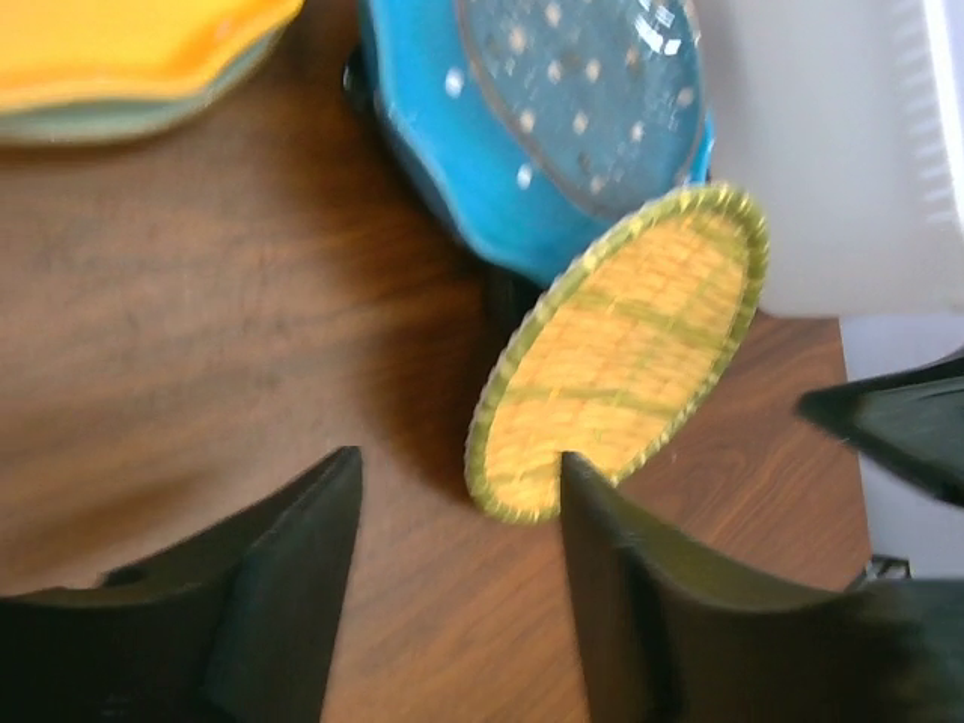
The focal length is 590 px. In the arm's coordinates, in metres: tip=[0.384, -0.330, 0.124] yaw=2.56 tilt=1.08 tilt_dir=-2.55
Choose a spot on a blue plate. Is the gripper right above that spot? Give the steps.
Blue plate: at (479, 181)
Where the gripper would land: (309, 450)
Gap right in the picture ≈ 0.041 m
Gap up in the picture ≈ 0.101 m
Picture right, in the arm's axes = (cos(yaw), sin(yaw)) = (cos(2.56), sin(2.56)) = (-0.836, 0.549)
Picture up, in the arm's axes = (-sin(yaw), cos(yaw)) = (-0.549, -0.836)
Move = gap right · picture right + gap up · picture up = 0.041 · (-0.836, 0.549) + 0.101 · (-0.549, -0.836) = (-0.090, -0.062) m
Goal = tip + move = (0.384, -0.330) + (-0.090, -0.062) = (0.294, -0.392) m
Distance to move = √((-0.090)² + (-0.062)²) = 0.109 m
Lined up (within 0.02 m)? 0.109 ≥ 0.02, so no
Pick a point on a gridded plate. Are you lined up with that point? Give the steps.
Gridded plate: at (621, 350)
Where the gripper would land: (309, 450)
Gap right in the picture ≈ 0.131 m
Gap up in the picture ≈ 0.045 m
Picture right, in the arm's axes = (cos(yaw), sin(yaw)) = (cos(2.56), sin(2.56)) = (-0.836, 0.549)
Picture up, in the arm's axes = (-sin(yaw), cos(yaw)) = (-0.549, -0.836)
Move = gap right · picture right + gap up · picture up = 0.131 · (-0.836, 0.549) + 0.045 · (-0.549, -0.836) = (-0.134, 0.034) m
Goal = tip + move = (0.384, -0.330) + (-0.134, 0.034) = (0.250, -0.296) m
Distance to move = √((-0.134)² + 0.034²) = 0.138 m
Lined up (within 0.02 m)? 0.138 ≥ 0.02, so no
